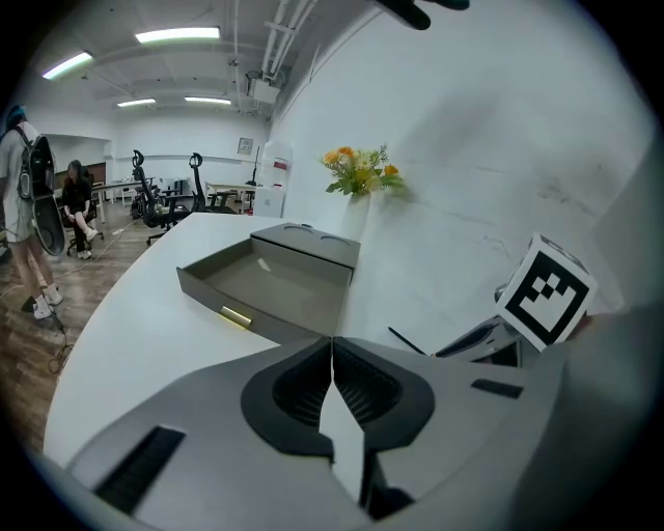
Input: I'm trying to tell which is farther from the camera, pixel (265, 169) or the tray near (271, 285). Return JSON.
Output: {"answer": "pixel (265, 169)"}
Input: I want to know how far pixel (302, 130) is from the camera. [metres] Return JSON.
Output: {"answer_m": 1.186}
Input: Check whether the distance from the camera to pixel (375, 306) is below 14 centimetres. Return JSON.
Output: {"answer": false}
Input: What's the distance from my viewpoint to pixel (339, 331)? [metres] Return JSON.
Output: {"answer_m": 0.205}
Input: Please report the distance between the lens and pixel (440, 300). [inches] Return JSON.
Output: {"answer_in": 11.9}
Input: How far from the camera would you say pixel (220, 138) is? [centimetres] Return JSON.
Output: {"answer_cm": 311.2}
